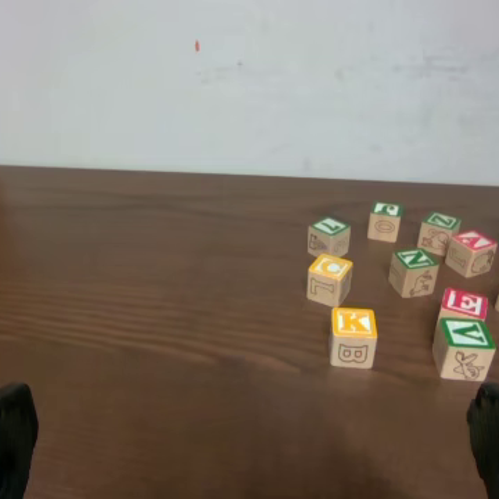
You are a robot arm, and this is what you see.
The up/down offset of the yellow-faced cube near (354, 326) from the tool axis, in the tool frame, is 11 cm down.
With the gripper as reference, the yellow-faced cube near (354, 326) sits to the right.
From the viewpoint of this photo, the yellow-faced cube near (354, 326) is 31 cm away.
